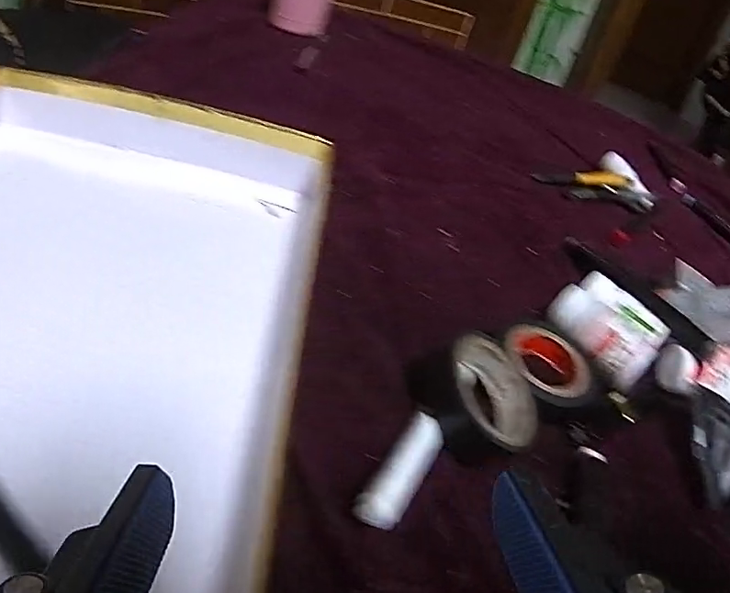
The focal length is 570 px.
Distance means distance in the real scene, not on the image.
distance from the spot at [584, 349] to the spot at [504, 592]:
15.3 centimeters
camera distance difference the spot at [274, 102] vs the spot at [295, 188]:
11.6 centimeters
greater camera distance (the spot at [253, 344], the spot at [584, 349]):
The spot at [584, 349]
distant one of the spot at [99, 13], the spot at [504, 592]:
The spot at [99, 13]
